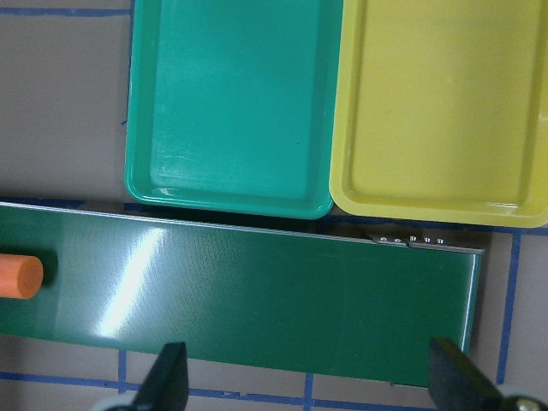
Prompt: What is the full left/right, up/down, forward/back move of the jaws toward the green tray at x=233, y=87 in inches?
Response: Left 2.5 inches, up 6.4 inches and forward 13.5 inches

